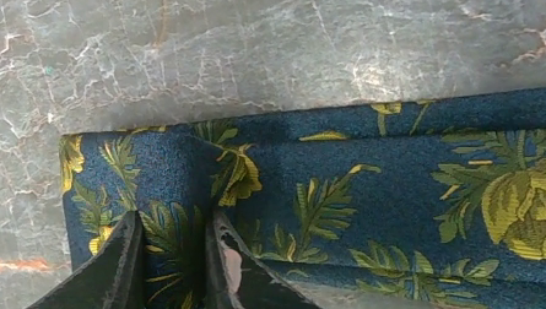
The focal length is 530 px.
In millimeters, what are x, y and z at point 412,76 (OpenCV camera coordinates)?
(35, -20, 145)

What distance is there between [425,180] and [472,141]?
0.014m

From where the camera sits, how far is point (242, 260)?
0.105 m

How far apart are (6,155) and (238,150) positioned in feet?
0.387

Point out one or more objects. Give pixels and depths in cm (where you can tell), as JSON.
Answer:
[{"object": "grey-green marbled desk", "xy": [22, 10], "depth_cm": 19.9}, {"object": "dark blue tie", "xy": [452, 220]}]

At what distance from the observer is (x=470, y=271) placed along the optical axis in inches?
5.14

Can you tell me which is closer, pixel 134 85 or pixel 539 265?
pixel 539 265

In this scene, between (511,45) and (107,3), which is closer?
(511,45)

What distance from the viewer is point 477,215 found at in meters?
0.129

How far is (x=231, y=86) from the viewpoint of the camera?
0.166m

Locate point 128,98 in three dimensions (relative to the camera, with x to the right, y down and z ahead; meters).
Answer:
(-0.052, -0.020, 0.183)

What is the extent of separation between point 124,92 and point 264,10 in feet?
0.195

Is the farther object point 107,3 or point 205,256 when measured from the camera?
point 107,3

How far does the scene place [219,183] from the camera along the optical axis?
13.5 cm

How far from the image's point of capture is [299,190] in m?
0.149

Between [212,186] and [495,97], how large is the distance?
0.070m

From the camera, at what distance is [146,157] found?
126 mm

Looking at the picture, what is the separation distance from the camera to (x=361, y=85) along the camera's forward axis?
150 mm
